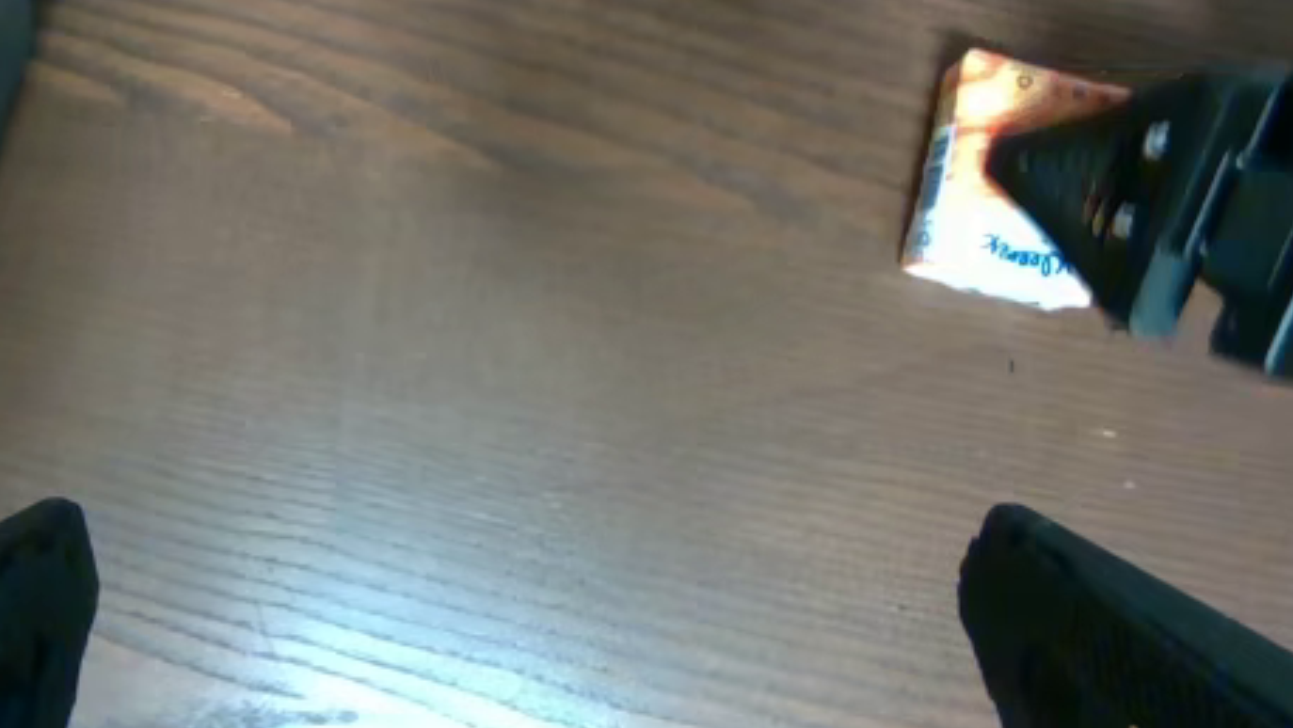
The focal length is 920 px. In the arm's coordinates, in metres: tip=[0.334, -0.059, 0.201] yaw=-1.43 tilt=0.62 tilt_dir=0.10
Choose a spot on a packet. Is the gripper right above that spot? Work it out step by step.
Packet: pixel (983, 187)
Where the gripper would land: (499, 439)
Error right in the image ~ 0.154 m
Error up in the image ~ 0.083 m
Image right, in the arm's axes = (cos(yaw), sin(yaw)) = (cos(-1.43), sin(-1.43)) = (0.140, -0.990)
Image up, in the arm's axes = (-sin(yaw), cos(yaw)) = (0.990, 0.140)
Move = error right * image right + error up * image up = 0.154 * (0.140, -0.990) + 0.083 * (0.990, 0.140) = (0.104, -0.141) m
New position = tip + move = (0.334, -0.059) + (0.104, -0.141) = (0.438, -0.200) m
Distance to move = sqrt(0.104**2 + (-0.141)**2) = 0.175 m
Lined up (within 0.02 m)? 0.175 >= 0.02, so no
